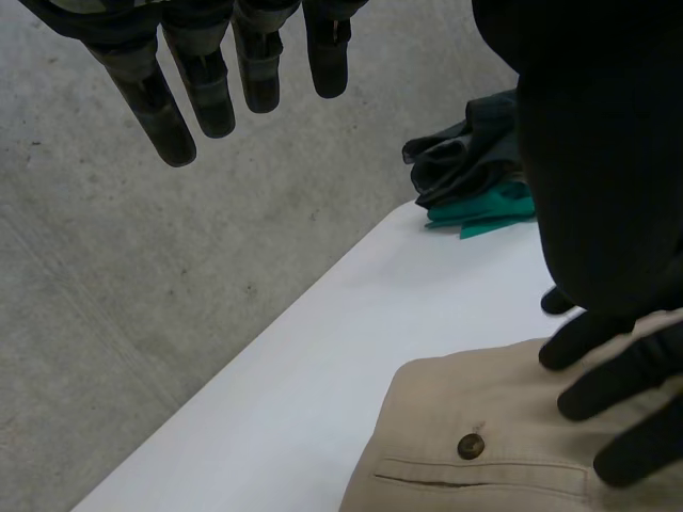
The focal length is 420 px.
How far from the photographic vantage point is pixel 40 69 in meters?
0.57

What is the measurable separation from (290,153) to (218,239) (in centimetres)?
23.6

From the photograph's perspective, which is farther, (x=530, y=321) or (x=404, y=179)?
(x=404, y=179)

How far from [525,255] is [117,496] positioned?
1.899 ft

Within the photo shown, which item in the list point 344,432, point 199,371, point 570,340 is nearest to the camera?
point 570,340

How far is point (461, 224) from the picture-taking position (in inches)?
26.45

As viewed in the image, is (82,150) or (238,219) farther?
(238,219)

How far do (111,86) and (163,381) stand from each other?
0.46m

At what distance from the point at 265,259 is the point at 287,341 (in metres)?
0.19

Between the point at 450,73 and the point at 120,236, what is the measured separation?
1.02 m

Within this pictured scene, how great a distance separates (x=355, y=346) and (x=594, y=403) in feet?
1.06

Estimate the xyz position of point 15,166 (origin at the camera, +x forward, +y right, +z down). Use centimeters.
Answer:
(54.8, -43.2, -12.3)

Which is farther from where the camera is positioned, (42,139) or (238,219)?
(238,219)

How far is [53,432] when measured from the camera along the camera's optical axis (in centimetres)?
54.7

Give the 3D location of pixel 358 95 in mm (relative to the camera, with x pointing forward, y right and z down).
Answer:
(964, 36, -379)

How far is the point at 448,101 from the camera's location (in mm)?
1194

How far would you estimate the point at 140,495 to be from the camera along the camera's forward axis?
48.6 centimetres

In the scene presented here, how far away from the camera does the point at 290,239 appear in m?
0.81

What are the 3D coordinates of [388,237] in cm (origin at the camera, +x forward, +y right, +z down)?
(83.4, 9.2, -4.4)

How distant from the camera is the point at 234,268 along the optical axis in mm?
732

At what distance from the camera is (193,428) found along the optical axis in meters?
0.56

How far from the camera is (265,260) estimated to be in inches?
30.38

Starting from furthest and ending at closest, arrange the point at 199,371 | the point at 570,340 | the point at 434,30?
the point at 434,30
the point at 199,371
the point at 570,340
